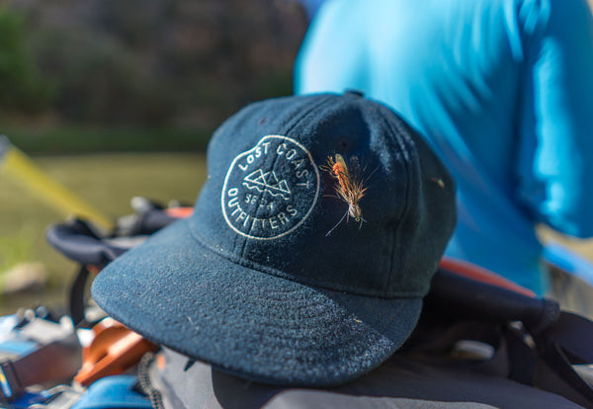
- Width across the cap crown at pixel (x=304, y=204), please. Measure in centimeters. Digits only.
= 16.5
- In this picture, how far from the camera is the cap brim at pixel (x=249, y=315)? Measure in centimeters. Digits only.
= 40.0
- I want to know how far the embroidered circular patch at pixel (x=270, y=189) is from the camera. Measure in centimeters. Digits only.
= 42.5
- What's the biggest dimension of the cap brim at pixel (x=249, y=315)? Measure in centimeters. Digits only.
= 18.9
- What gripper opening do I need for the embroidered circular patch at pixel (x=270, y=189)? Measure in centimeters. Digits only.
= 7.0
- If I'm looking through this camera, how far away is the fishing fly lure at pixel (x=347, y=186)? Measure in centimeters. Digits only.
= 42.3
